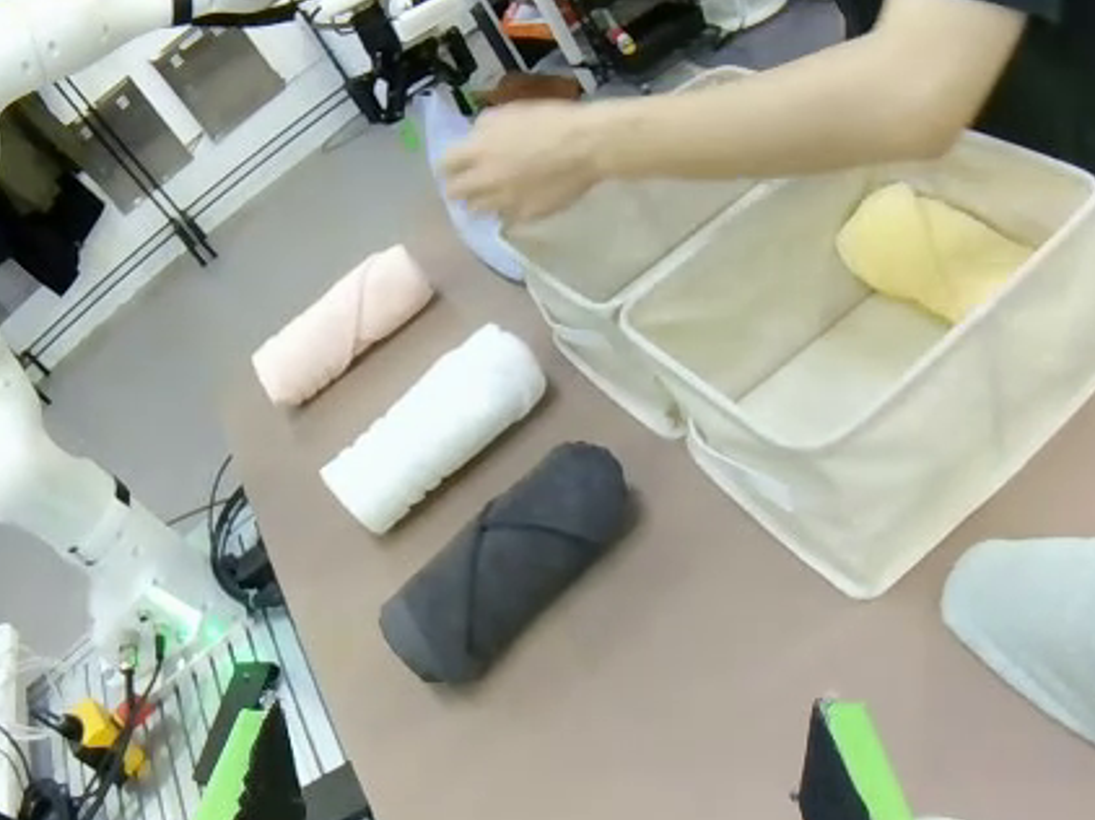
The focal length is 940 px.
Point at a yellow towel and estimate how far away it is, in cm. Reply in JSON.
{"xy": [912, 247], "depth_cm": 64.9}
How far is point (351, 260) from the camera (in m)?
3.295
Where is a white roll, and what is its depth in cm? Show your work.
Location: (486, 382)
Edges: (344, 502), (527, 350)
Apparent size = √((527 − 344)² + (502 − 350)²) = 238 px
Physical size ≈ 20.5 cm
Distance = focal length × physical size ÷ apparent size = 940 × 20.5 ÷ 238 = 81.0 cm
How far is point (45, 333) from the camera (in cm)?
417.3
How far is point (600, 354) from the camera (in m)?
0.760
